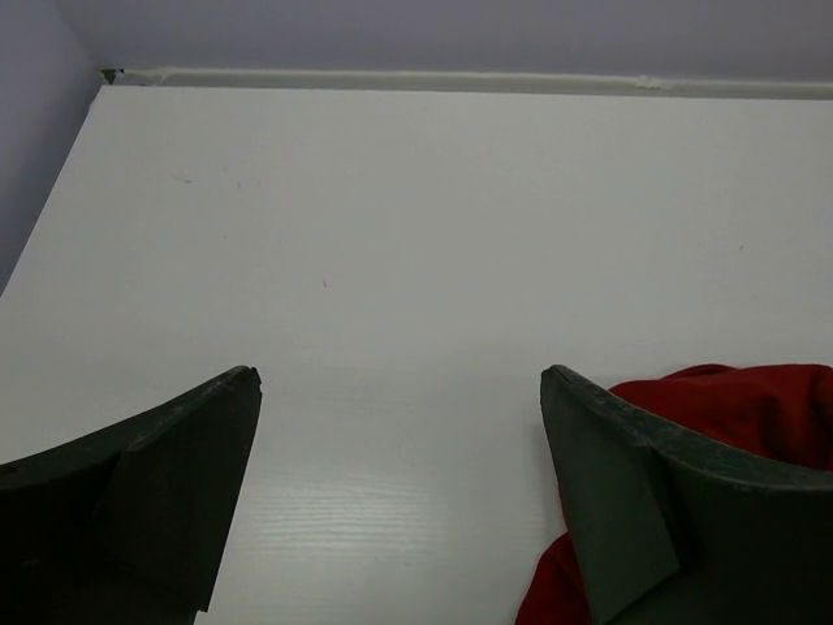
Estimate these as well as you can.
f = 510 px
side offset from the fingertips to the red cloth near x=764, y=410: 21.8 centimetres to the right.
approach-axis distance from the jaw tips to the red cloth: 7.0 centimetres.
